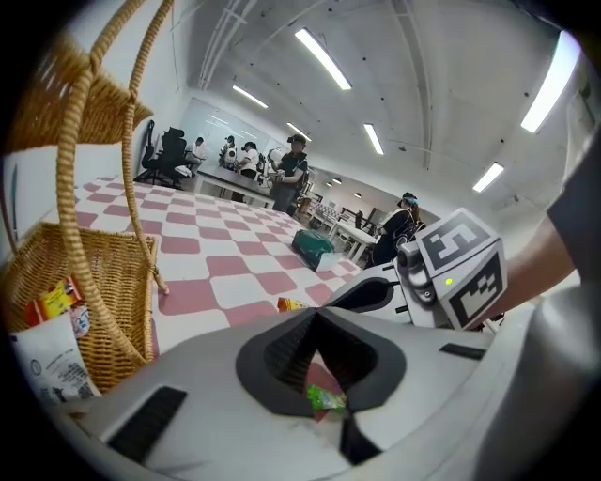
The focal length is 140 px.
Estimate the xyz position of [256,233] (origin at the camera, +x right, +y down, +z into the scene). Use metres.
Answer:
(-0.182, -0.008, 0.469)

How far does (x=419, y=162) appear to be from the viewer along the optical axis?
345.0cm

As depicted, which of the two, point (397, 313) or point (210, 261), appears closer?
point (397, 313)

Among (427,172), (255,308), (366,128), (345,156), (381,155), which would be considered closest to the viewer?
(255,308)

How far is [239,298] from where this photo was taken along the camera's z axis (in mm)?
213

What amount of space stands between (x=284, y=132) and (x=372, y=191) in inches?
151.45

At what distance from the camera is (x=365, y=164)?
4.421m

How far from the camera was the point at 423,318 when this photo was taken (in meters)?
0.088

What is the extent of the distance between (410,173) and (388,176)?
2.371 ft

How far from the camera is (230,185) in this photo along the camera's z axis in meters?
1.114

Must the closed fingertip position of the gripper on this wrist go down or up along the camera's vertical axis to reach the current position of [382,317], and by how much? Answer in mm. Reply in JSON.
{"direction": "down", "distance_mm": 21}

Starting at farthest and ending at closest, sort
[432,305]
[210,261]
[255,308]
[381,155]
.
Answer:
[381,155], [210,261], [255,308], [432,305]

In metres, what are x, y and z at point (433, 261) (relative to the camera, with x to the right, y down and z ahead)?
(0.104, 0.022, 0.097)

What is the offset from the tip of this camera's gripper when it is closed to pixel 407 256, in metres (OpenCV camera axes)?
(0.088, -0.033, 0.014)

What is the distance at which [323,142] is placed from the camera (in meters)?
5.100

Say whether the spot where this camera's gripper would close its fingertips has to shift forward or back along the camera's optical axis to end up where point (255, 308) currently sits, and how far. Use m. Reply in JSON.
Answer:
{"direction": "forward", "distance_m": 0.101}

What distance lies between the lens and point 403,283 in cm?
12.5

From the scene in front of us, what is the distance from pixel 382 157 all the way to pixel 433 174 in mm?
1703

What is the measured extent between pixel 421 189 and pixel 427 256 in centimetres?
495.0

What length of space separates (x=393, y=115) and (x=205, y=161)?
17.846ft

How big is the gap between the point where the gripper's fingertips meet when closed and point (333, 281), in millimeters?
317

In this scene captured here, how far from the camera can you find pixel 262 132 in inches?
162.43

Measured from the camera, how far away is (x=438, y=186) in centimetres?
322.5

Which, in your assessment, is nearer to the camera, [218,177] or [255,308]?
[255,308]

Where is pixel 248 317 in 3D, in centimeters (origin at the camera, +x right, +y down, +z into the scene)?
(-9.4, 12.5, 19.0)

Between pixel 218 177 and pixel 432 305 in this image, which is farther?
pixel 218 177

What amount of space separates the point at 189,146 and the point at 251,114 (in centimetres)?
224.0
